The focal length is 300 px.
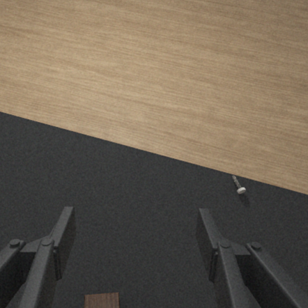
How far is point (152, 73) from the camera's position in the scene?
4.949ft

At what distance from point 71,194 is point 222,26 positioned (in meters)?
1.71

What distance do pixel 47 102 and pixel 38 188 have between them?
1.07 metres

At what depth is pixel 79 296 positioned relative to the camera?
288mm

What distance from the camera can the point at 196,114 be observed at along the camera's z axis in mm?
1355

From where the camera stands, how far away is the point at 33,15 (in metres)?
1.75

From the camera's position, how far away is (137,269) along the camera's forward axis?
308 mm

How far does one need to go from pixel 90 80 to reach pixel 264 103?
2.671 ft

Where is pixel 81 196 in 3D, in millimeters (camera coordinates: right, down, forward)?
(-85, 51, 354)

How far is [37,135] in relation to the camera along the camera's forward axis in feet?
1.33

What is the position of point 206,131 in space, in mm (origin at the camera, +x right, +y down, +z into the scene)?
(221, -95, 1299)

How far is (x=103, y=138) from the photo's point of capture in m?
1.24

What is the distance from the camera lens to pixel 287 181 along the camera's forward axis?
1.17 metres

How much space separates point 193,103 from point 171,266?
1.15 m

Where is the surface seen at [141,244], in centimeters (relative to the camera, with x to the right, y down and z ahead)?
(-1.4, 9.8, 32.4)

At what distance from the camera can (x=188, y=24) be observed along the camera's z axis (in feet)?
5.88
